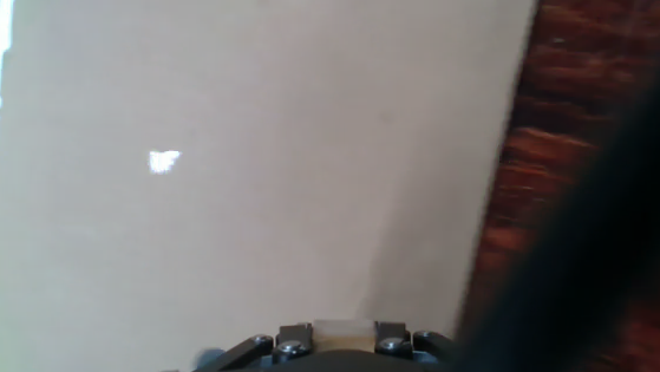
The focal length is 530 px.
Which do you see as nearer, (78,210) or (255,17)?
(255,17)

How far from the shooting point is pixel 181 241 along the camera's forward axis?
1.010 ft

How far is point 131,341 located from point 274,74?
0.571 feet

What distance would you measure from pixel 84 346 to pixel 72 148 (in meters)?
0.12

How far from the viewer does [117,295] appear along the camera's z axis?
314mm

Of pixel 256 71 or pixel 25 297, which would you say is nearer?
pixel 256 71

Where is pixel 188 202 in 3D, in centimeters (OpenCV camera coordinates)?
(-8.0, 0.9, 30.6)

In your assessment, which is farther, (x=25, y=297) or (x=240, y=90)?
(x=25, y=297)

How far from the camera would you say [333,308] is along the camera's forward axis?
0.30m

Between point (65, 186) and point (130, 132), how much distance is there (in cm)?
4.9

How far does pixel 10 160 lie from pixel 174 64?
4.37 inches

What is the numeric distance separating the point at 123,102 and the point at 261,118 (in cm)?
7.9

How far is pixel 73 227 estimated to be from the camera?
1.031ft

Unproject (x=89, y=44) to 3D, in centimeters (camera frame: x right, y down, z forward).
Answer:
(-13.4, -7.9, 30.4)

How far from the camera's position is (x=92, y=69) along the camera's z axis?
305 millimetres

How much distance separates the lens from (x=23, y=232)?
318mm

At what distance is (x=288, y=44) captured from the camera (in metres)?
0.29

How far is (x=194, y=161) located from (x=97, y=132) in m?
0.06

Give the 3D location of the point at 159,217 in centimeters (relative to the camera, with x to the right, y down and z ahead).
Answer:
(-9.6, 1.8, 30.8)

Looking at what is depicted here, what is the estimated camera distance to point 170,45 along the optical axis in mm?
299

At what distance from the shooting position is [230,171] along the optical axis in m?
0.30
